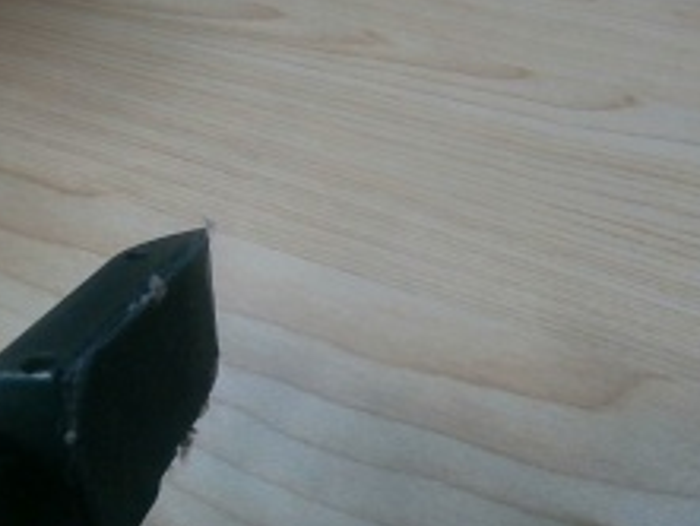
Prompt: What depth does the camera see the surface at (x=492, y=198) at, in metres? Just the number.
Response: 0.173

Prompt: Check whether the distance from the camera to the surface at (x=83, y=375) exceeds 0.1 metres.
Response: No.

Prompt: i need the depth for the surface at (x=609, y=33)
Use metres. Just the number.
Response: 0.226

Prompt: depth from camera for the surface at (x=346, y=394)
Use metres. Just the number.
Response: 0.136

